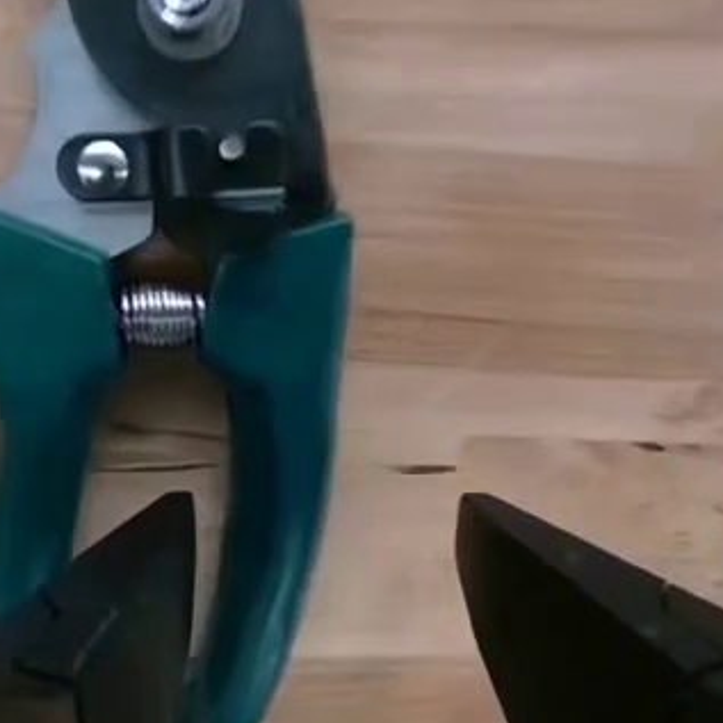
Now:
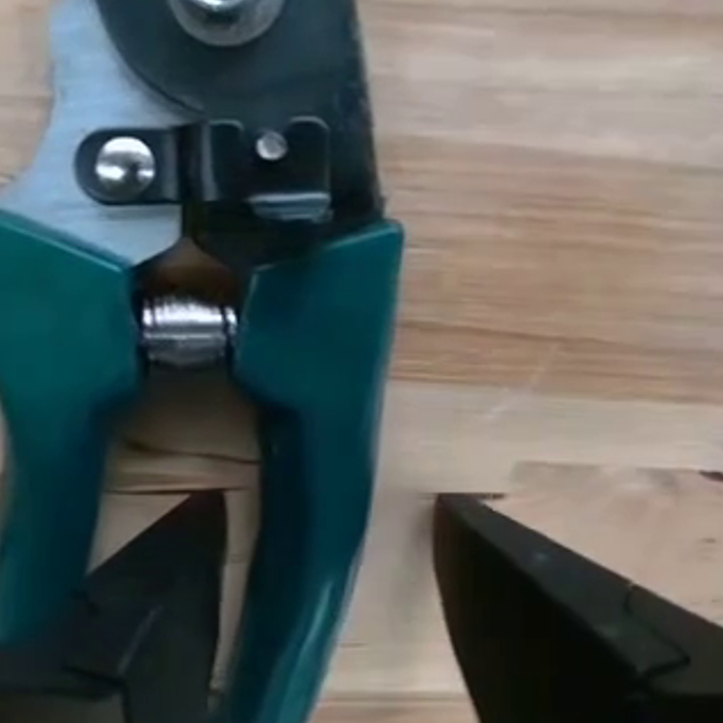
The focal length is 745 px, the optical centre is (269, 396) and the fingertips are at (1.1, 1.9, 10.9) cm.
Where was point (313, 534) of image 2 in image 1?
[280, 508]
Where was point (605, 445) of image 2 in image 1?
[545, 419]
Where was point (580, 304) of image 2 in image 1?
[517, 289]
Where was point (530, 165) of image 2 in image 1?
[466, 164]
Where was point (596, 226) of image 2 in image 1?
[527, 219]
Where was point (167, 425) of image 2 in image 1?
[146, 405]
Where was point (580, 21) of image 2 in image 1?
[506, 38]
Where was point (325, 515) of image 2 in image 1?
[291, 489]
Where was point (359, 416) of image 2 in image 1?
[319, 395]
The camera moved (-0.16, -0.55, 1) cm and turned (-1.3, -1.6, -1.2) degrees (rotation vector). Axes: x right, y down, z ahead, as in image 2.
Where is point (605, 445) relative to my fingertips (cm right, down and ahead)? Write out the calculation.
Match in image 1: (545, 419)
Lens distortion: small
With the camera's turn undone = (545, 419) rotated by (1.3, 1.6, 1.2) degrees = (568, 408)
Disparity in x = 568 - 605 = -37 px
Pixels from centre = 568 - 269 = 299 px
Depth = (focal length * move right - pixels from centre * move ahead) / disparity = (745 * (-0.16) - 299 * 1) / (-37) = (-119.2 - 299) / (-37) = -418.2 / (-37) = 11.3 cm
Right of the camera = (x - centre x) * depth / focal length = (605 - 269) * 11.3 / 745 = 5.1 cm
Down from the camera = (y - centre y) * depth / focal length = (445 - 396) * 11.3 / 745 = 0.7 cm
Offset = (right, down, depth) - fingertips = (5.1, 0.7, 11.3) - (1.1, 1.9, 10.9) = (4.0, -1.2, 0.4) cm
Between the fingers? maybe
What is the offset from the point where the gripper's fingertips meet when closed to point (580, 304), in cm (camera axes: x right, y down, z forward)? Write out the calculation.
Match in image 1: (517, 289)
Lens distortion: small
With the camera's turn undone = (517, 289) rotated by (1.3, 1.6, 1.2) degrees = (544, 276)
Disparity in x = 544 - 580 = -36 px
Pixels from centre = 544 - 269 = 275 px
Depth = (focal length * move right - pixels from centre * move ahead) / disparity = (745 * (-0.16) - 275 * 1) / (-36) = (-119.2 - 275) / (-36) = -394.2 / (-36) = 10.9 cm
Right of the camera = (x - centre x) * depth / focal length = (580 - 269) * 10.9 / 745 = 4.6 cm
Down from the camera = (y - centre y) * depth / focal length = (304 - 396) * 10.9 / 745 = -1.3 cm
Offset = (right, down, depth) - fingertips = (4.6, -1.3, 10.9) - (1.1, 1.9, 10.9) = (3.5, -3.2, 0.0) cm
Between the fingers? no
